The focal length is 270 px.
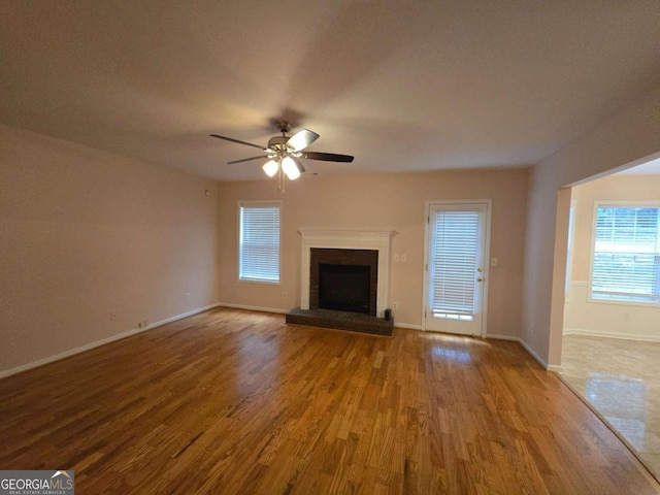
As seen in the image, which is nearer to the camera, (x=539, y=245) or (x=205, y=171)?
(x=539, y=245)

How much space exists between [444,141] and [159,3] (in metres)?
2.57

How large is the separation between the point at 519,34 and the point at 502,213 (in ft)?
10.5

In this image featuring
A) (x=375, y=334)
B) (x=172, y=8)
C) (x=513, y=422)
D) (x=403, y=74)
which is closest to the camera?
(x=172, y=8)

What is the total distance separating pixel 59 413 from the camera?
2242 mm

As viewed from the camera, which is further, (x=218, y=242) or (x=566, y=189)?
(x=218, y=242)

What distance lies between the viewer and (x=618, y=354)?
358cm

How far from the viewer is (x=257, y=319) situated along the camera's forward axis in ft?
15.9

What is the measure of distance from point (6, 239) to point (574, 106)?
524 cm

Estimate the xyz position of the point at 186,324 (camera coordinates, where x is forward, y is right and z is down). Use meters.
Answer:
(4.47, -2.36, 1.26)

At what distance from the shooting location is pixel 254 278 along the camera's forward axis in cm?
539

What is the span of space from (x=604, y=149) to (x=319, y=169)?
3219mm

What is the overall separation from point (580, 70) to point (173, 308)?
18.1 ft

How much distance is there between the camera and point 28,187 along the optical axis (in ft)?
9.40

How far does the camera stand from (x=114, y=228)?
145 inches

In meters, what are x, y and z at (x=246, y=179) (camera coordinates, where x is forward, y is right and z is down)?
(5.16, -1.58, -1.28)

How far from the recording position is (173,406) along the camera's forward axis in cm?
236

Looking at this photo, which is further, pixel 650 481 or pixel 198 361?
pixel 198 361

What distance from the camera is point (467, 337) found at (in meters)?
4.16

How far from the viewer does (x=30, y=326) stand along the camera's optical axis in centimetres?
292

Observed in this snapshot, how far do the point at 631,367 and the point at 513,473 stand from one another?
110 inches

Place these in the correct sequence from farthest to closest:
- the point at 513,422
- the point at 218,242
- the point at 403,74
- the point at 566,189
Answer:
1. the point at 218,242
2. the point at 566,189
3. the point at 513,422
4. the point at 403,74

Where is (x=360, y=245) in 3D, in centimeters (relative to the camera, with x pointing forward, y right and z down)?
(462, 52, -3)
